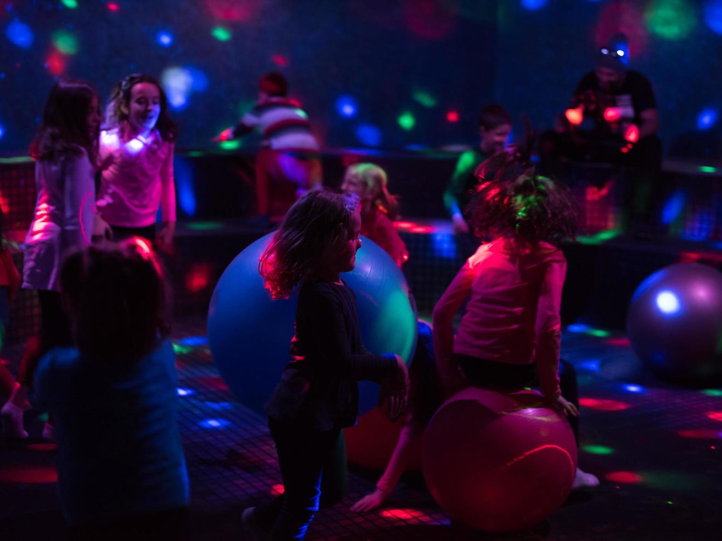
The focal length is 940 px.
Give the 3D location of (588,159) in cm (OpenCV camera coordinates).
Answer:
(175, -85, 726)

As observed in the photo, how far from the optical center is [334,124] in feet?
31.1

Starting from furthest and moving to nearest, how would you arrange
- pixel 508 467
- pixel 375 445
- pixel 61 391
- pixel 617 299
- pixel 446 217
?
pixel 446 217 > pixel 617 299 > pixel 375 445 > pixel 508 467 > pixel 61 391

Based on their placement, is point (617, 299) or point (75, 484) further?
point (617, 299)

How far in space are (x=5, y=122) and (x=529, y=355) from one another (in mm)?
5762

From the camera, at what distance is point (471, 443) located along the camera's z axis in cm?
339

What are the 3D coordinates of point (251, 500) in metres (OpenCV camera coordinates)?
(-0.45, 0.95, 3.88)

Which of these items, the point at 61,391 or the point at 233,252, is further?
the point at 233,252

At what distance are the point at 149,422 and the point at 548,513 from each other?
176 centimetres

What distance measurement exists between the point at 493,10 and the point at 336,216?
307 inches

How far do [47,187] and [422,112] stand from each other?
6.06 m

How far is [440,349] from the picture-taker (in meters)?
3.73

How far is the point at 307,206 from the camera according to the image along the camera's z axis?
9.42 ft

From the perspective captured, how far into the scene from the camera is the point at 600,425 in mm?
4916

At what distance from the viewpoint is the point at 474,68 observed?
33.0ft

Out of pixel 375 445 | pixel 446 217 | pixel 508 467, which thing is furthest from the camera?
pixel 446 217

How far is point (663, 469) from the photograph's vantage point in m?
4.29

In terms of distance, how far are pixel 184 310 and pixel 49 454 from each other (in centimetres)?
286

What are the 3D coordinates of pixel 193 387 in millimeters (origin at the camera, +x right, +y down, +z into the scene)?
(-959, 671, 5398)

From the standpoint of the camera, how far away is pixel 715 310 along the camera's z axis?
537 cm

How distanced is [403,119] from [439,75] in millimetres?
619

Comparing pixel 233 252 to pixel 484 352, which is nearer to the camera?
pixel 484 352

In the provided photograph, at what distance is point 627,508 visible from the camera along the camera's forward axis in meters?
3.84
